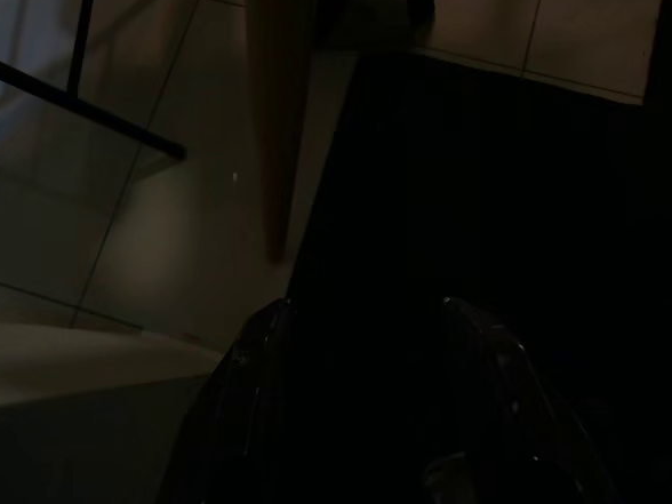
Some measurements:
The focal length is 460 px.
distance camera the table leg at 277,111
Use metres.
0.364
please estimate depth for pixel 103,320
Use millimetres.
771
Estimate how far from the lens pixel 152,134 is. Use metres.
0.761
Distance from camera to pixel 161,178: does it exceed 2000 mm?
No.
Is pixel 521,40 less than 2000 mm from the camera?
Yes.
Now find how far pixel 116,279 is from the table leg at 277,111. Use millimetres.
559
